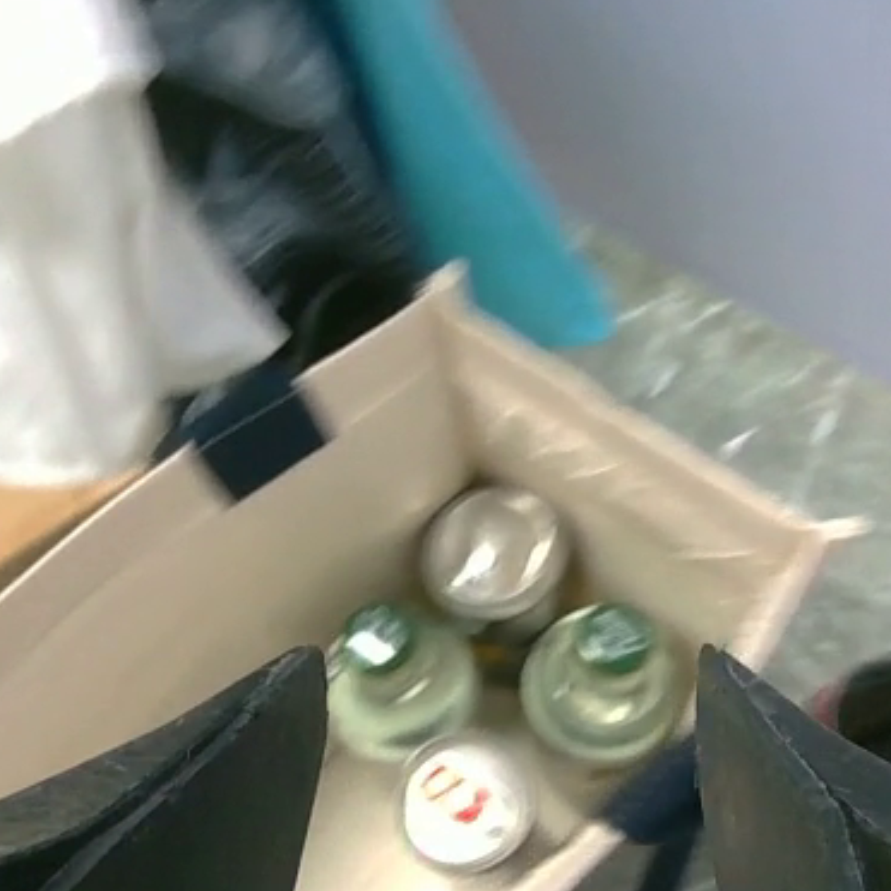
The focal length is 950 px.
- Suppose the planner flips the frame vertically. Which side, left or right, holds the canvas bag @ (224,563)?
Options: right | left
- left
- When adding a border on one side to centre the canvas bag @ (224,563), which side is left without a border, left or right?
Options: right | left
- right
